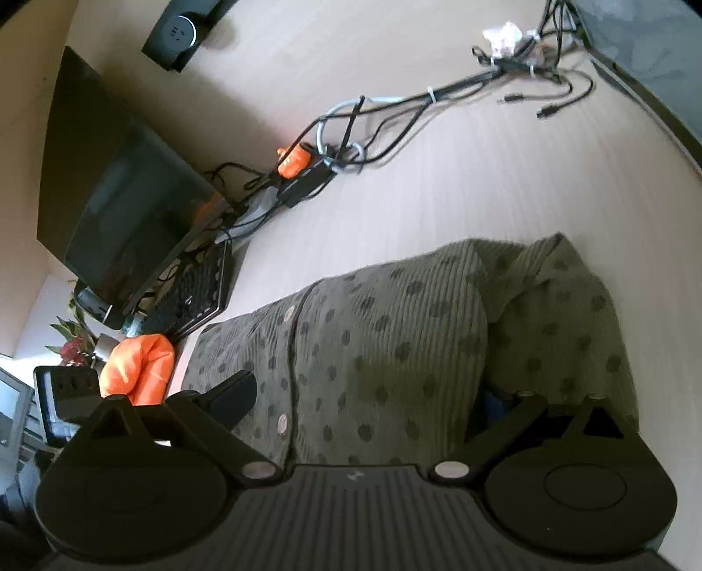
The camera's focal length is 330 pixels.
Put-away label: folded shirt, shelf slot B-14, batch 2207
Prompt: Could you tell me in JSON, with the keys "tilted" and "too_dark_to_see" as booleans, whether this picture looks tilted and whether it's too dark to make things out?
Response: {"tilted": true, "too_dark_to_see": false}

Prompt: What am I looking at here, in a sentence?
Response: A tilted view of a pale desk with a crumpled, dark-spotted grey-green cloth garment on it, a black monitor and keyboard to the left, bundled cables behind, and a black gripper in the foreground.

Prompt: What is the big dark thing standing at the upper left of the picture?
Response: A black monitor

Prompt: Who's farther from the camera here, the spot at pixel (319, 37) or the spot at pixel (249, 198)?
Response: The spot at pixel (249, 198) is deeper.

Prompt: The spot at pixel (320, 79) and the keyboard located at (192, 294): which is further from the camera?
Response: The more distant is the keyboard located at (192, 294).

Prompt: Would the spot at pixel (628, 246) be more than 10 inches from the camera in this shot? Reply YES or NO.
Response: NO.

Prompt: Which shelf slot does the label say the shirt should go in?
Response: B-14

